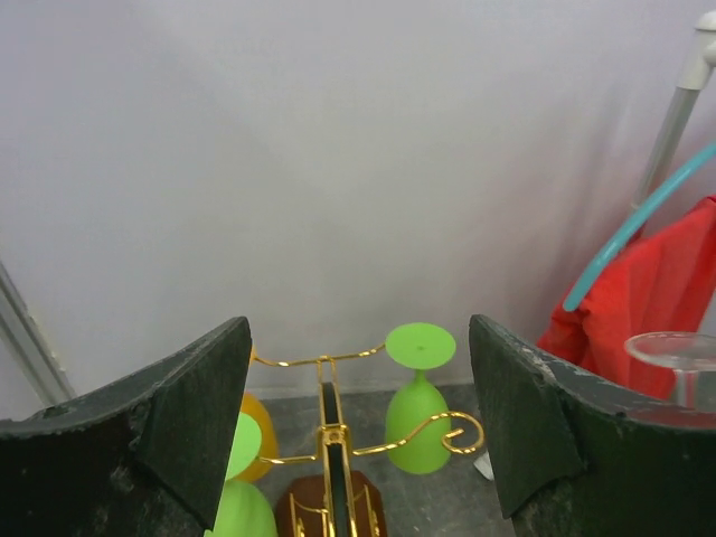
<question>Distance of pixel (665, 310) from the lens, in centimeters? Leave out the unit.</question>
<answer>47.4</answer>
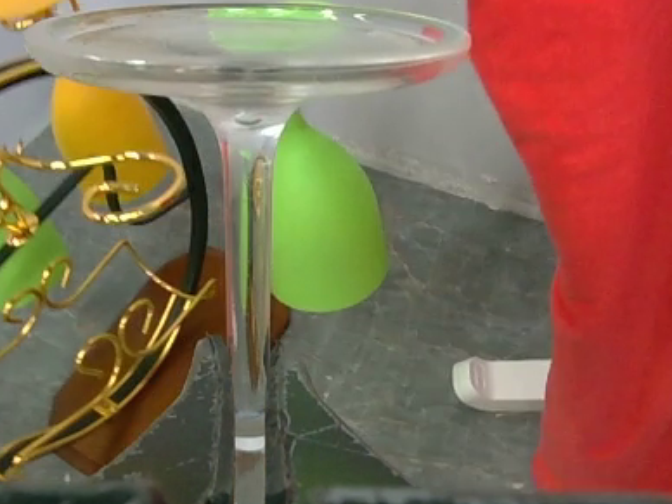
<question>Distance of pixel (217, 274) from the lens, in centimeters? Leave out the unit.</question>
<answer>57.5</answer>
